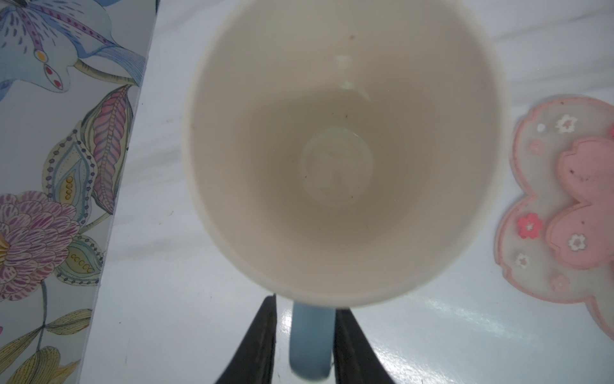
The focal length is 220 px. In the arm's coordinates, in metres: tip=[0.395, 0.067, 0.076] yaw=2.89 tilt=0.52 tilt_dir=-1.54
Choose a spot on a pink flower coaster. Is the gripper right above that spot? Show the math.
Pink flower coaster: pixel (555, 235)
Where the gripper would land: (304, 308)
Gap right in the image ≈ 0.149 m
Gap up in the image ≈ 0.022 m
Image right, in the arm's axes = (cos(yaw), sin(yaw)) = (cos(2.89), sin(2.89)) = (-0.969, 0.249)
Image up, in the arm's axes = (-sin(yaw), cos(yaw)) = (-0.249, -0.969)
Move = gap right × image right + gap up × image up = 0.149 × (-0.969, 0.249) + 0.022 × (-0.249, -0.969) = (-0.150, 0.016) m
Target = tip + move = (0.395, 0.067) + (-0.150, 0.016) = (0.245, 0.083) m
Length of the move = √((-0.150)² + 0.016²) = 0.151 m
Lined up (within 0.02 m)? 0.151 ≥ 0.02, so no
